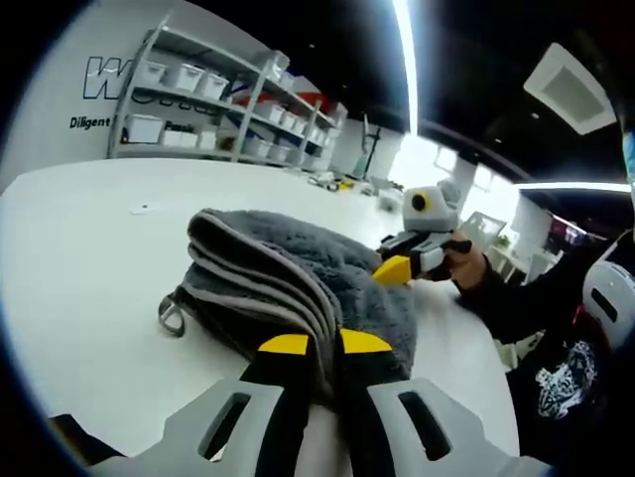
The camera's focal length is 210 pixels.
what depth is the grey fluffy towel near (298, 268) at
1: 113 millimetres
2: 72 millimetres
3: 278 millimetres
4: 177 millimetres
=> 1
Assess if pixel (278, 74) is at a larger distance from the camera than pixel (475, 174).
1: Yes
2: No
=> 2
How far off is pixel (212, 342) from whoever took this picture?
1: 58 millimetres
2: 127 millimetres
=> 2
In this image, is pixel (475, 352) over 400 millimetres away from the camera?
1: No
2: Yes
=> 1
How far back from pixel (471, 227) is pixel (482, 169) along the optical axis?
1: 1237 millimetres
2: 3416 millimetres
3: 2055 millimetres
=> 2
Let me check the distance from pixel (482, 169) to the grey fluffy towel near (298, 268).
1: 3809 millimetres
2: 6787 millimetres
=> 2
